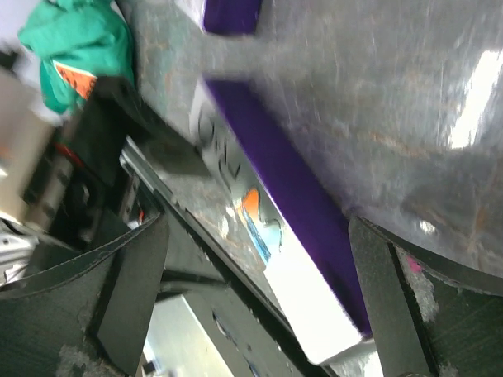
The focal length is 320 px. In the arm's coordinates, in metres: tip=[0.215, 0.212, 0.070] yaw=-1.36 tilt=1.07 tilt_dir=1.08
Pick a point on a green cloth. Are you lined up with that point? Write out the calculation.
Green cloth: at (76, 31)
Where the gripper would land if lowered straight down: (347, 198)
Offset right in the image ≈ -0.382 m
Offset up in the image ≈ 0.134 m
Image right, in the arm's axes = (cos(yaw), sin(yaw)) = (cos(-1.36), sin(-1.36)) = (0.209, -0.978)
Image up, in the arm's axes = (-sin(yaw), cos(yaw)) = (0.978, 0.209)
Move = offset right * image right + offset up * image up = -0.382 * (0.209, -0.978) + 0.134 * (0.978, 0.209) = (0.051, 0.402) m
Goal = tip + move = (0.215, 0.212) + (0.051, 0.402) = (0.266, 0.614) m
Distance to move = sqrt(0.051^2 + 0.402^2) = 0.405 m
Lined up (within 0.02 m)? 0.405 >= 0.02, so no
